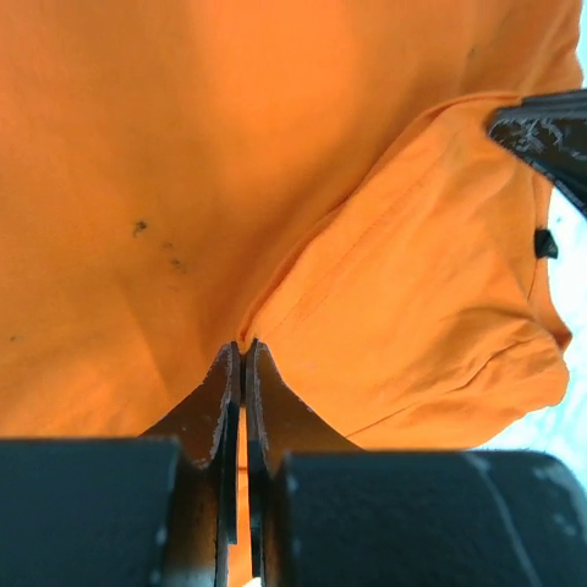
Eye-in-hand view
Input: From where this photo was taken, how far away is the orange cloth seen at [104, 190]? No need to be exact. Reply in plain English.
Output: The camera sees the orange cloth at a depth of 16 cm.
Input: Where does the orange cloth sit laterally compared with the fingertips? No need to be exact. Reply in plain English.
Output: The lateral move that lines the hand up with the orange cloth is 5 cm left.
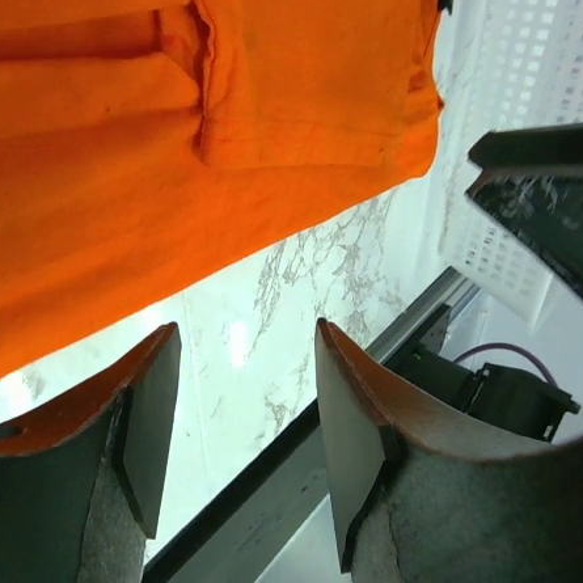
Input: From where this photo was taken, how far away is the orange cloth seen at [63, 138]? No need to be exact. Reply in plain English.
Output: The camera sees the orange cloth at a depth of 16 cm.
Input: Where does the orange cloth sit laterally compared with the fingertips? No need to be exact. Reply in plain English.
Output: The lateral move that lines the hand up with the orange cloth is 6 cm left.
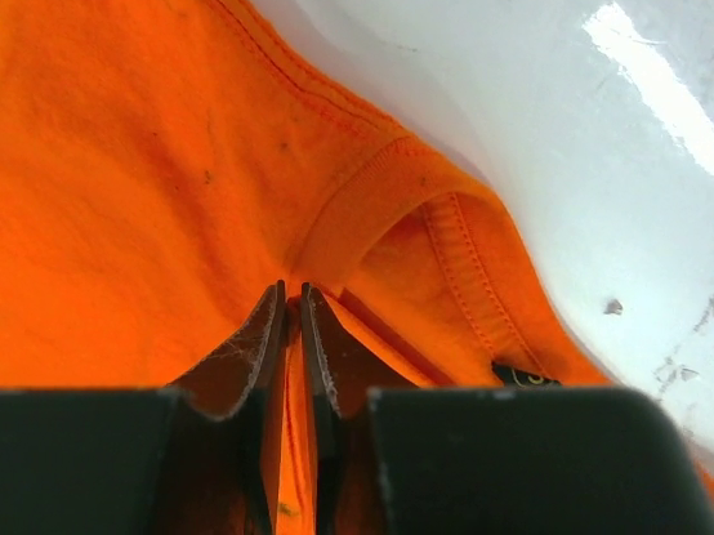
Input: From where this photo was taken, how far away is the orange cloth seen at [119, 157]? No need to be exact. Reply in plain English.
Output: The camera sees the orange cloth at a depth of 16 cm.
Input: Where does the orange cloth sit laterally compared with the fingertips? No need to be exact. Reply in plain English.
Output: The lateral move that lines the hand up with the orange cloth is 6 cm left.
